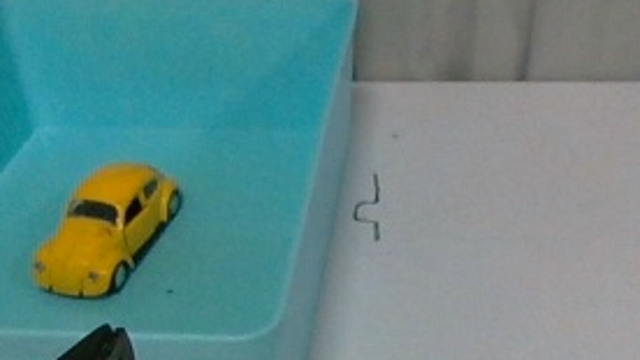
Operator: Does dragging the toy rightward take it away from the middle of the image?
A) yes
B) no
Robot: B) no
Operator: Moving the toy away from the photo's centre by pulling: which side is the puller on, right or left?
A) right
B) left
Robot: B) left
